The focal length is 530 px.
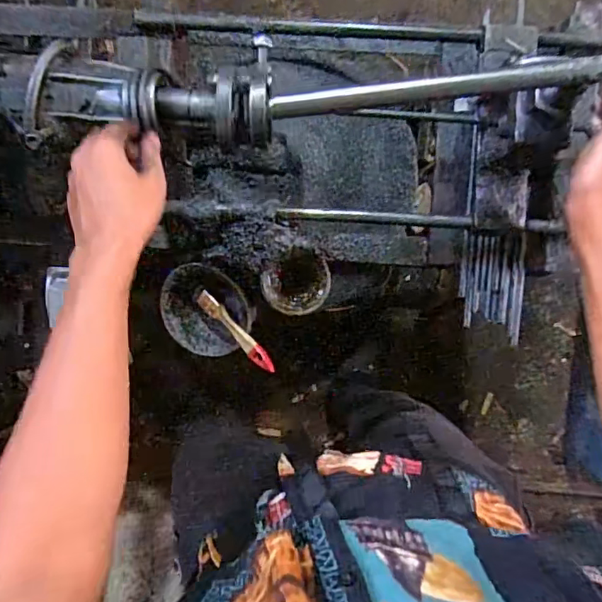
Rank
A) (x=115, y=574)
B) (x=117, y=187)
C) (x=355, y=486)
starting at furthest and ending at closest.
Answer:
(x=115, y=574) > (x=355, y=486) > (x=117, y=187)

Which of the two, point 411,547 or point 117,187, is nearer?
point 411,547

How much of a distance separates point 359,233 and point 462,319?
17.3cm

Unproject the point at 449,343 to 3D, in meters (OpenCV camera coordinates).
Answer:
(0.194, 0.056, 0.691)

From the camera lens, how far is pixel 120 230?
1.340 ft

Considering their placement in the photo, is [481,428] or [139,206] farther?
[481,428]

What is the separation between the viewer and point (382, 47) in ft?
2.184

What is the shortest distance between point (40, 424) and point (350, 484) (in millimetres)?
271

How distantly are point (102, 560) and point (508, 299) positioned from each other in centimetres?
53.8

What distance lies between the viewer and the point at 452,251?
0.662 meters

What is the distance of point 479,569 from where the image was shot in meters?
0.367

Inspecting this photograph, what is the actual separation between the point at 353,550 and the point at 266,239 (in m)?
0.361

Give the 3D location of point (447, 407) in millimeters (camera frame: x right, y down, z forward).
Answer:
(194, 142, 701)

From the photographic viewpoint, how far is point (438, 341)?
69.7 centimetres

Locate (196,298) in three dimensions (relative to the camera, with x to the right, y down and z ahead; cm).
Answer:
(-14.0, -0.3, 70.7)

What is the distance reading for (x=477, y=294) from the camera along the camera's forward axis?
66.9 centimetres

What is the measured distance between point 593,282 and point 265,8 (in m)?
1.183

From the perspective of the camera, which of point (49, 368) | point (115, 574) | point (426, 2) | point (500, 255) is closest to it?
point (49, 368)

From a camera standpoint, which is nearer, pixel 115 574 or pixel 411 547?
pixel 411 547

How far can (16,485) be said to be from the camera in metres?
0.324

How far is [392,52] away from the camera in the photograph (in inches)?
26.09

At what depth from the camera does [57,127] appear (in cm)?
52.5

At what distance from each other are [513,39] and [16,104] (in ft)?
1.692
